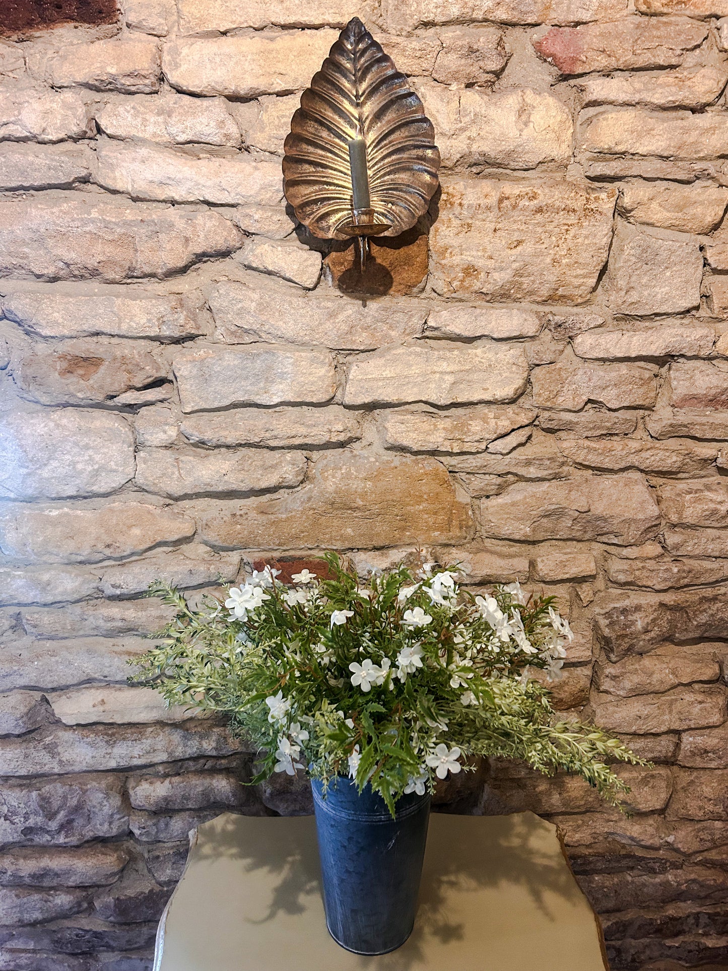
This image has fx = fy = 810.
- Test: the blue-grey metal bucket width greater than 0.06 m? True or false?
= true
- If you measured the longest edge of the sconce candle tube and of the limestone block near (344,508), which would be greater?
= limestone block
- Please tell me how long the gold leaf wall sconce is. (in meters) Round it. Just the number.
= 0.4
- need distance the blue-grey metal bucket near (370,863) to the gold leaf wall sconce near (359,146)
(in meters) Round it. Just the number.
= 1.0
